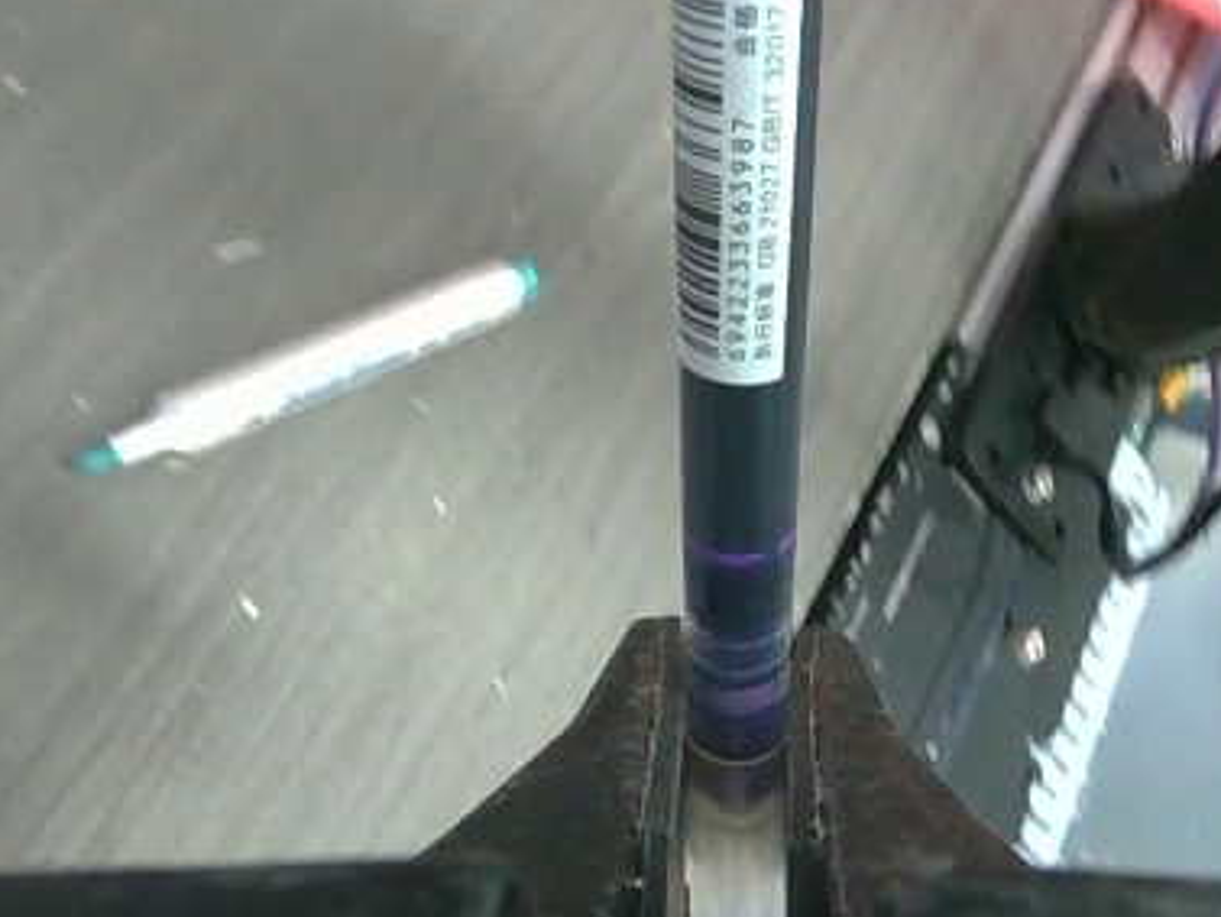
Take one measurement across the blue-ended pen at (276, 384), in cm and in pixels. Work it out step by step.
Physical span: about 11.2 cm
Edges: (74, 467), (536, 279)
Span in the image = sqrt((536 - 74)^2 + (467 - 279)^2) = 499 px
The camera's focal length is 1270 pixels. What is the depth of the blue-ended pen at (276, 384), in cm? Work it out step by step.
Distance from the camera = focal length * physical span / span in the image = 1270 * 11.2 / 499 = 28.5 cm
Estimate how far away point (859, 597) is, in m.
0.382
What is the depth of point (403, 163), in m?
0.299
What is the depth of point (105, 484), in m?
0.249
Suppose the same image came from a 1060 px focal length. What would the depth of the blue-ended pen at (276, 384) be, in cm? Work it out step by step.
Distance from the camera = focal length * physical span / span in the image = 1060 * 11.2 / 499 = 23.8 cm
